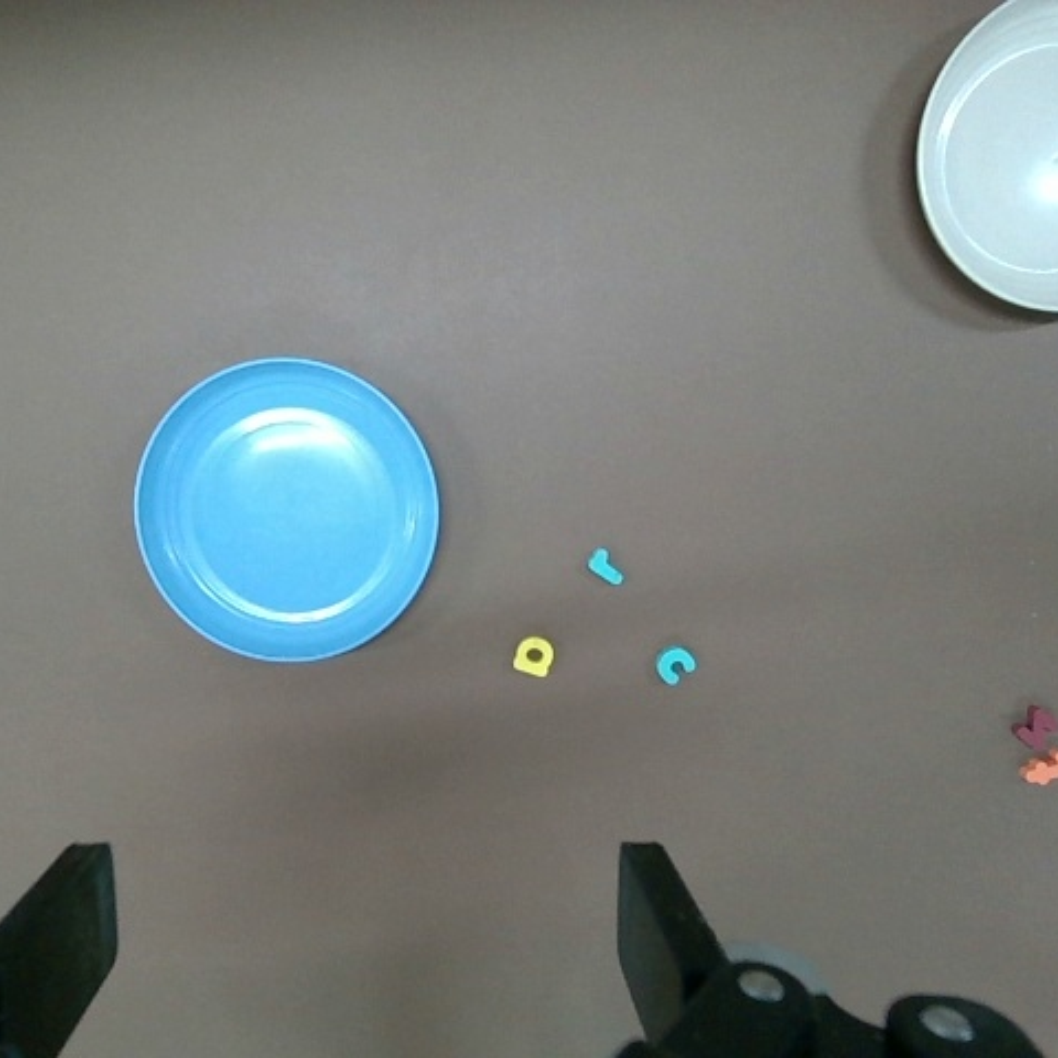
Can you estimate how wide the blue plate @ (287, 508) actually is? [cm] Roughly 20cm
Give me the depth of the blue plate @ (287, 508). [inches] Roughly 23in
